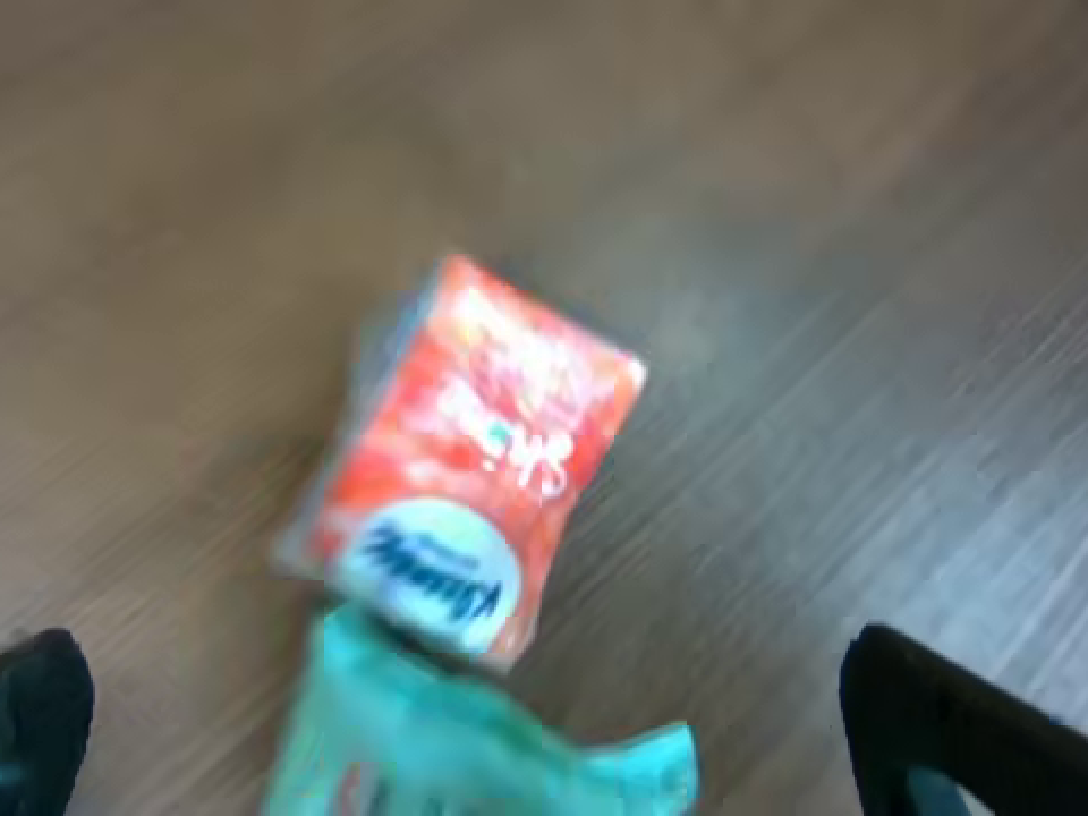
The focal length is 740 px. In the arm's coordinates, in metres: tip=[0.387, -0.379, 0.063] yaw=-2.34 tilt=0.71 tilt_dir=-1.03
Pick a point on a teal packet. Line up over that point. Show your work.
Teal packet: pixel (470, 737)
Where the gripper would land: (408, 636)
Error right in the image ≈ 0.010 m
Error up in the image ≈ -0.018 m
Image right, in the arm's axes = (cos(yaw), sin(yaw)) = (cos(-2.34), sin(-2.34)) = (-0.696, -0.718)
Image up, in the arm's axes = (-sin(yaw), cos(yaw)) = (0.718, -0.696)
Move = error right × image right + error up × image up = 0.010 × (-0.696, -0.718) + (-0.018) × (0.718, -0.696) = (-0.020, 0.005) m
Goal = tip + move = (0.387, -0.379) + (-0.020, 0.005) = (0.367, -0.374) m
Length of the move = √((-0.020)² + 0.005²) = 0.021 m
Lined up to begin with (within 0.02 m)? 0.021 ≥ 0.02, so no
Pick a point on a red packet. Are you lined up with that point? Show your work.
Red packet: pixel (470, 463)
Where the gripper would land: (408, 636)
Error right in the image ≈ 0.010 m
Error up in the image ≈ 0.033 m
Image right, in the arm's axes = (cos(yaw), sin(yaw)) = (cos(-2.34), sin(-2.34)) = (-0.696, -0.718)
Image up, in the arm's axes = (-sin(yaw), cos(yaw)) = (0.718, -0.696)
Move = error right × image right + error up × image up = 0.010 × (-0.696, -0.718) + 0.033 × (0.718, -0.696) = (0.017, -0.030) m
Goal = tip + move = (0.387, -0.379) + (0.017, -0.030) = (0.404, -0.409) m
Length of the move = √(0.017² + (-0.030)²) = 0.034 m
Lined up (within 0.02 m)? 0.034 ≥ 0.02, so no
